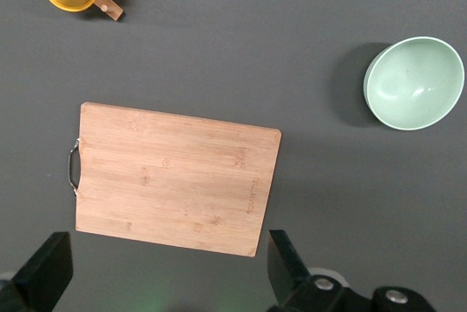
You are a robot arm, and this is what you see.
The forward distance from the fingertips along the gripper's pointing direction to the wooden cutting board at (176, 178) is 406 millimetres.
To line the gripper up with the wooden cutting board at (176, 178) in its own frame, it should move 16 millimetres left and 64 millimetres down.
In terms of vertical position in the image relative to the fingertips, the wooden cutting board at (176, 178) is further up.
